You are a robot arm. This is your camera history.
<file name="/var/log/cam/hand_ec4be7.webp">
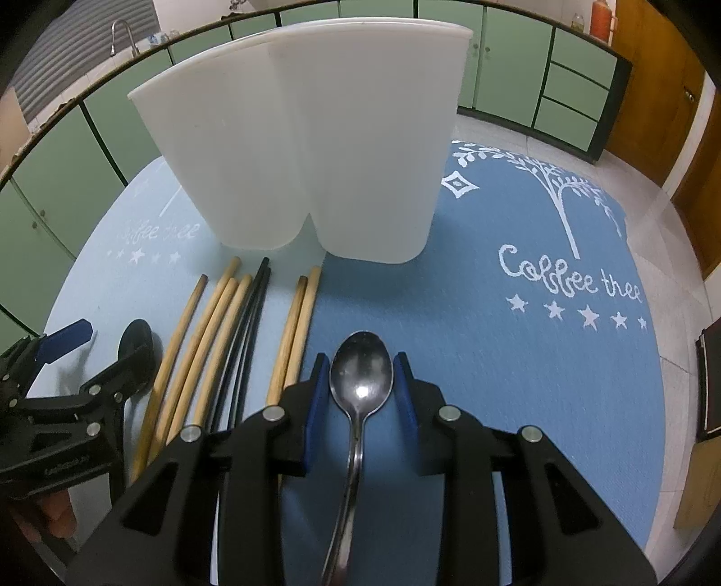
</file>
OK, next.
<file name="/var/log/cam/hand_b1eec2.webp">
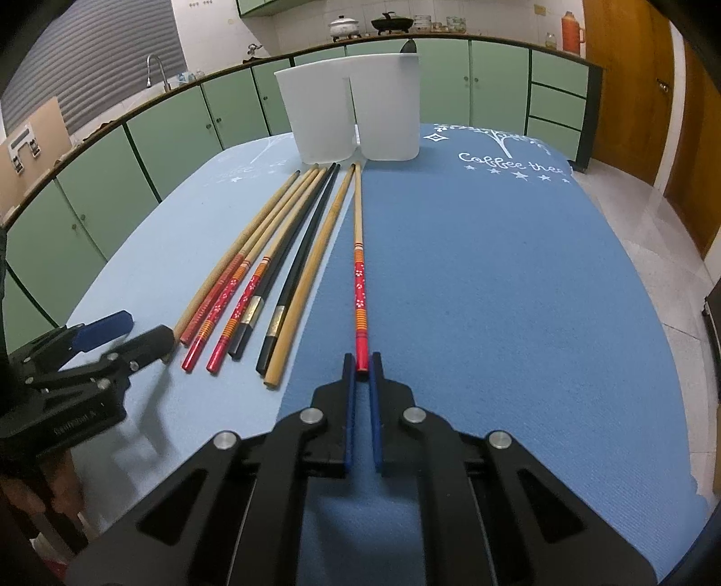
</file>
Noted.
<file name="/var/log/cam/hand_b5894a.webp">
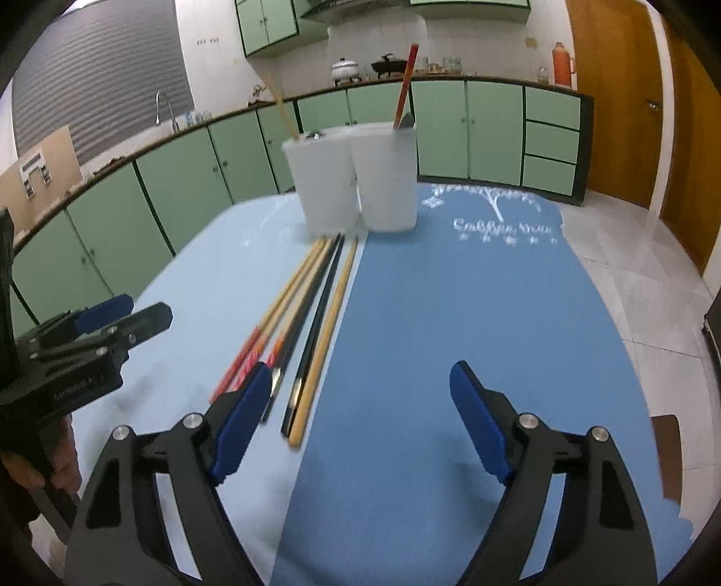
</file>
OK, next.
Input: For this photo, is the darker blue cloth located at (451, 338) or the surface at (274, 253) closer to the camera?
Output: The darker blue cloth located at (451, 338).
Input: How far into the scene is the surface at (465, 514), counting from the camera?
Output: 10.2 centimetres.
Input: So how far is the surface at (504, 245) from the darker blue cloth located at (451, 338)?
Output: 14.7 centimetres.
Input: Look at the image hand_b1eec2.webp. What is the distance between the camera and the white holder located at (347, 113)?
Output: 24.8 centimetres.
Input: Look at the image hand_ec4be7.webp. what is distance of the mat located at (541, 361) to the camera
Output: 11.8 centimetres.
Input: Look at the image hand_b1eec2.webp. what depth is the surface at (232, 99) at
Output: 123.3 centimetres.
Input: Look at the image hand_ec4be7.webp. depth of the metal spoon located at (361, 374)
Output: 11.8 centimetres.
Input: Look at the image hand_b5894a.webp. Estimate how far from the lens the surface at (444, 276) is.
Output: 24.8 centimetres.
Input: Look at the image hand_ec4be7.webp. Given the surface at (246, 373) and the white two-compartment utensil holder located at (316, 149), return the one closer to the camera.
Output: The white two-compartment utensil holder located at (316, 149).
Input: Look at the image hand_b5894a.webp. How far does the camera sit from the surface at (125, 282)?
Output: 102.2 centimetres.
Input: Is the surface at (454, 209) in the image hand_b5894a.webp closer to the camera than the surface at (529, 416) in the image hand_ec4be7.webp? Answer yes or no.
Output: No.
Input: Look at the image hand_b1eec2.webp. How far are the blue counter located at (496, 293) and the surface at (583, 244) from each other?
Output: 10.4 centimetres.
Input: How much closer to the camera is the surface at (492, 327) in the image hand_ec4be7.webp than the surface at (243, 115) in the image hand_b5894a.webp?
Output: 126.5 centimetres.
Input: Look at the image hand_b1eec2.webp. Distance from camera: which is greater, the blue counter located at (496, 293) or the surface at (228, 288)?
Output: The surface at (228, 288).
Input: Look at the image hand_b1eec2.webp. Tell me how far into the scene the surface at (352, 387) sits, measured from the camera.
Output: 9.4 centimetres.
